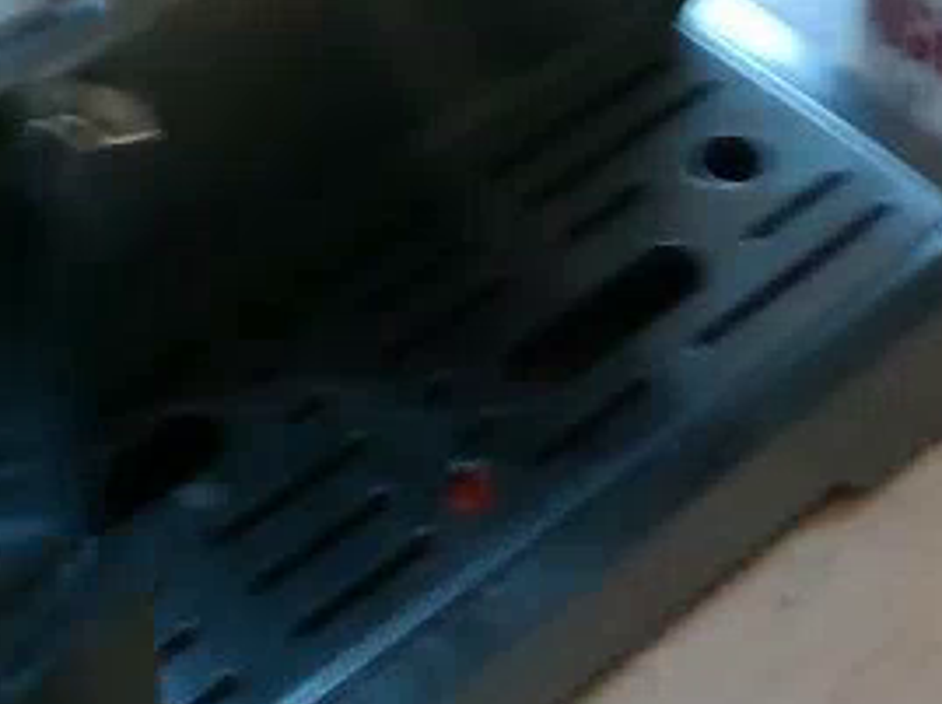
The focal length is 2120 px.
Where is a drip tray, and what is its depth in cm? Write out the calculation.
Pixel: (688, 302)
Edge pixels: (334, 264), (638, 644)
Size in pixels = √((638 - 334)² + (644 - 264)²) = 487 px
Real size ≈ 11.4 cm
Depth = focal length · real size / size in pixels = 2120 · 11.4 / 487 = 49.6 cm
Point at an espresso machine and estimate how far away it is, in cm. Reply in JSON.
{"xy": [180, 106], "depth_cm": 45.8}
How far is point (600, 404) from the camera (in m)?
0.466
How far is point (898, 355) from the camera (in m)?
0.491
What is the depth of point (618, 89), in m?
0.542
